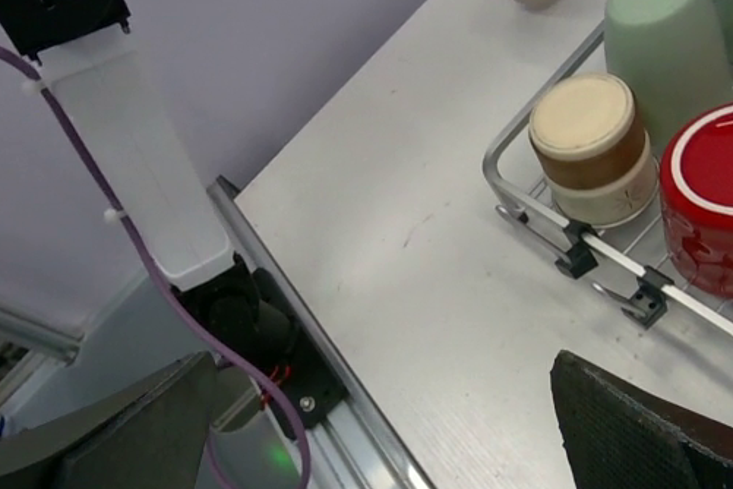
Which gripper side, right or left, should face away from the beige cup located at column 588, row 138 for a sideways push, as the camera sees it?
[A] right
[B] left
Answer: [B] left
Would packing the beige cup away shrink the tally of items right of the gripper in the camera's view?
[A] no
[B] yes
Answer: [B] yes
